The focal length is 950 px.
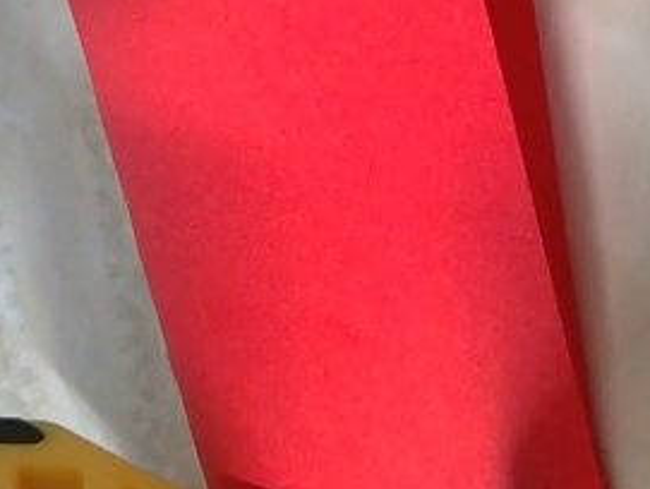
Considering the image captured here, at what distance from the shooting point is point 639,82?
68 millimetres

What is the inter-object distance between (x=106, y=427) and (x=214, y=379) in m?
0.072

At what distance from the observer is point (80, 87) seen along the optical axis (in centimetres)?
17.7

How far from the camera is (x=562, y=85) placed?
2.95 inches

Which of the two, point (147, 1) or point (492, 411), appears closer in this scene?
point (492, 411)

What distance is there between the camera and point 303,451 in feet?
0.434

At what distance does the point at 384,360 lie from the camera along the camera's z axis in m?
0.108

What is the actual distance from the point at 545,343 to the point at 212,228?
66 mm

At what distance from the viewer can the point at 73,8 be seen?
0.159 m

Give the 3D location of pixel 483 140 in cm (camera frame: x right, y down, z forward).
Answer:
(1.4, -0.9, 8.3)

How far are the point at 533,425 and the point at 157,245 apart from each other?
85mm

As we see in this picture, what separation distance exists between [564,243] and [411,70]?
0.022 metres

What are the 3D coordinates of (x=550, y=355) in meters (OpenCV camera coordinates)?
(0.020, 0.010, 0.083)

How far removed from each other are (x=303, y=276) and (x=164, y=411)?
72 millimetres

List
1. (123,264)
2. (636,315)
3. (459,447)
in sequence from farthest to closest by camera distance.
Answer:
(123,264), (459,447), (636,315)

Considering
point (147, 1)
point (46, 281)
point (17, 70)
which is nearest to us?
point (147, 1)

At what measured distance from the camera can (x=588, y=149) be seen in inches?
2.92

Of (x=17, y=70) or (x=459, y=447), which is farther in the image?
(x=17, y=70)

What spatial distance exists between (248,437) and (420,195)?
0.066m

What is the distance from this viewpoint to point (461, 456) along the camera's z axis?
0.100m

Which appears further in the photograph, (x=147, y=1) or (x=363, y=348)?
(x=147, y=1)

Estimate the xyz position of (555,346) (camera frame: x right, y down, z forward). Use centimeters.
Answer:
(2.0, 0.9, 8.2)

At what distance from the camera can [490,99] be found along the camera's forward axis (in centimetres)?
8.0
